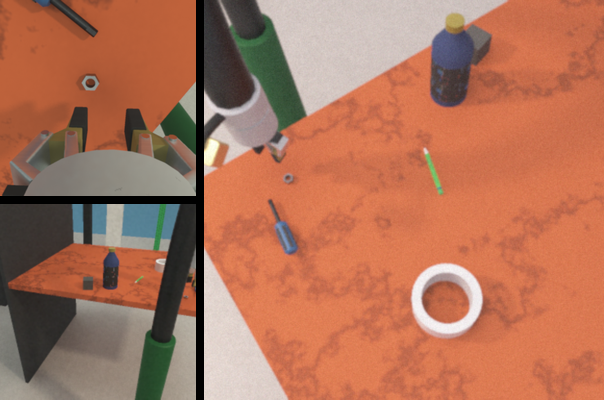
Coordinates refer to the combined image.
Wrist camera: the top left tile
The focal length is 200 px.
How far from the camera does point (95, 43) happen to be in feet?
0.657

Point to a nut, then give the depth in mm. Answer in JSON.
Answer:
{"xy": [89, 86], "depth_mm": 214}

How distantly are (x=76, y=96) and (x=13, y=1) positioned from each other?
0.370 ft

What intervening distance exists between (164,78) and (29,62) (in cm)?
14.4

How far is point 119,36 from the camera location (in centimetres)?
19.6

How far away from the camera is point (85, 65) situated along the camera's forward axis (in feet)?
0.688

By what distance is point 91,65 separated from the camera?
0.687 feet

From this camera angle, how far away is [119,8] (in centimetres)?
18.6

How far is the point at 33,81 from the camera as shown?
22.0 cm

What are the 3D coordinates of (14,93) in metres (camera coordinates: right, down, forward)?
(-0.096, -0.005, 0.227)

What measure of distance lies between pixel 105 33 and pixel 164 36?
0.058 meters

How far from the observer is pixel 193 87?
949 mm

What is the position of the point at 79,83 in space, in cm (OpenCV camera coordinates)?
(-2.0, -1.6, 21.8)

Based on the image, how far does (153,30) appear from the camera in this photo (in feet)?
0.631

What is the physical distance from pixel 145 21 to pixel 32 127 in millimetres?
177
